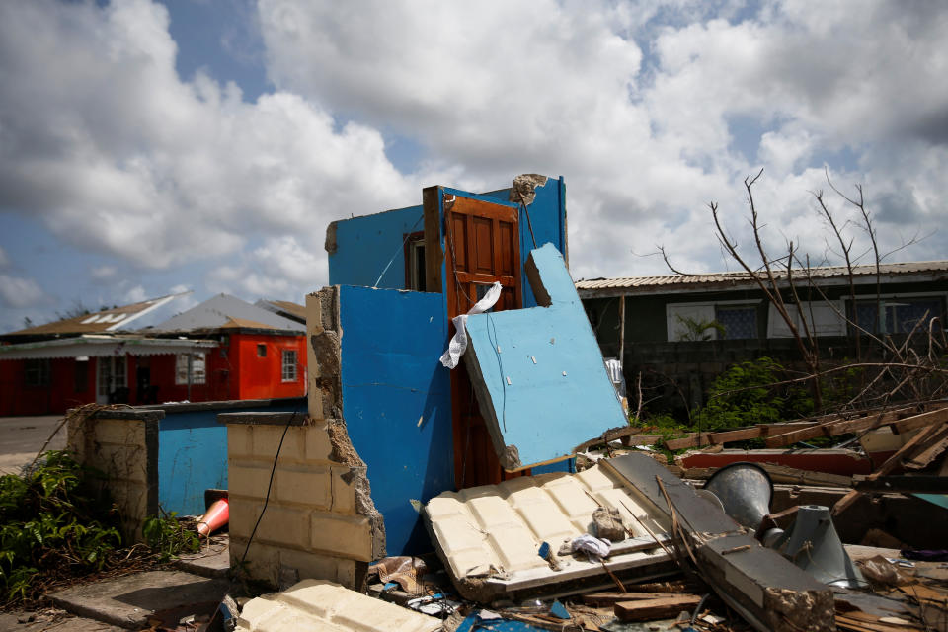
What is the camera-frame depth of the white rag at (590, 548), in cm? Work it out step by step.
Edge pixels: (570, 542), (610, 551)
Real size across the view ≈ 27.5 cm
Size in pixels = sqrt((610 - 570)^2 + (551 - 542)^2) = 41 px
Focal length ≈ 640 px
Depth = focal length * real size / size in pixels = 640 * 27.5 / 41 = 429.3 cm
